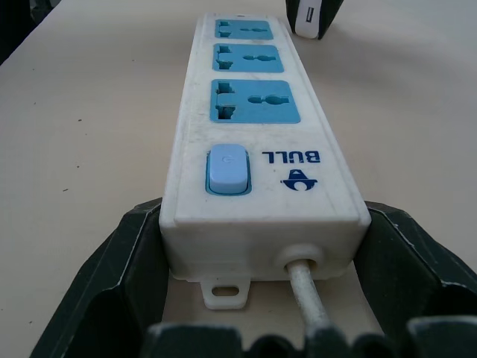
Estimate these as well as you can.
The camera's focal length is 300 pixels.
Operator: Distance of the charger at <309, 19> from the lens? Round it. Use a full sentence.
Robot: The depth of the charger at <309, 19> is 22 centimetres.
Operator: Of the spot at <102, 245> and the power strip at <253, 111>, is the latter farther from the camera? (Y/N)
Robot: Y
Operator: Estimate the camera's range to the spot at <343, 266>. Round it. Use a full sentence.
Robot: Looking through the camera, the spot at <343, 266> is about 9 centimetres away.
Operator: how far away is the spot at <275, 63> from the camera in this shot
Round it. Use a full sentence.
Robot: The range from the camera to the spot at <275, 63> is 14 centimetres.
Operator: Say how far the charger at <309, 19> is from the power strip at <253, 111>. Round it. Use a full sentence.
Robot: The power strip at <253, 111> lies at a distance from the charger at <309, 19> of about 16 centimetres.
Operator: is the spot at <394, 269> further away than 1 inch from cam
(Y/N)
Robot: Y
